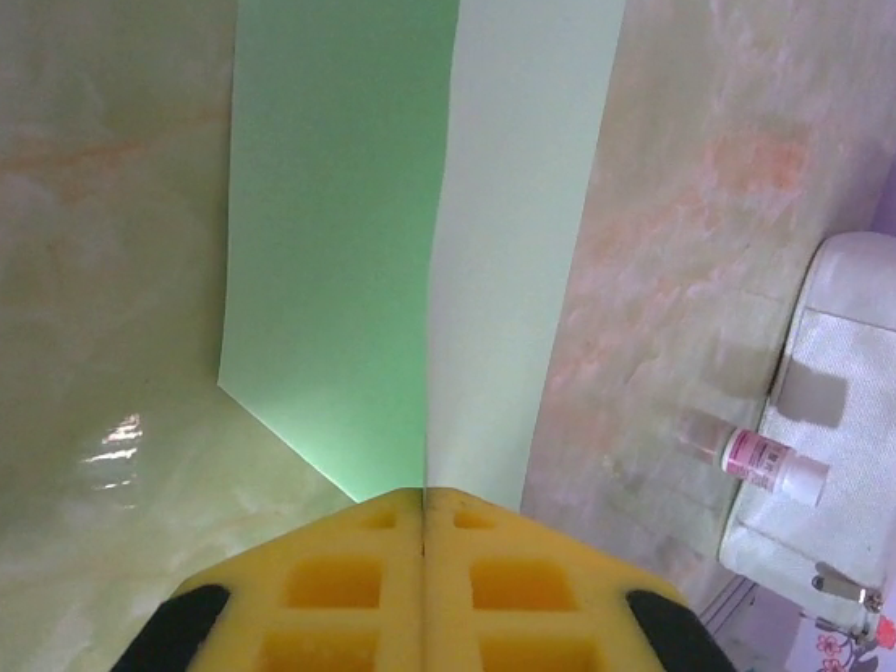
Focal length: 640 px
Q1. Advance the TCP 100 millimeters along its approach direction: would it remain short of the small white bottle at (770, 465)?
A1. yes

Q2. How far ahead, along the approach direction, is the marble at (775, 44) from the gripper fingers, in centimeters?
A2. 19.9 centimeters

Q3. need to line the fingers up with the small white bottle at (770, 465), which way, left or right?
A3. right

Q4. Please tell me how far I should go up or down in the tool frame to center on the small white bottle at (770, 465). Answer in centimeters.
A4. down 19.4 centimeters

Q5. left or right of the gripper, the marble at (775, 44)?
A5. right

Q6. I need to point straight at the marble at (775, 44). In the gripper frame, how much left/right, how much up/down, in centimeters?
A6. right 13.8 centimeters and up 3.3 centimeters

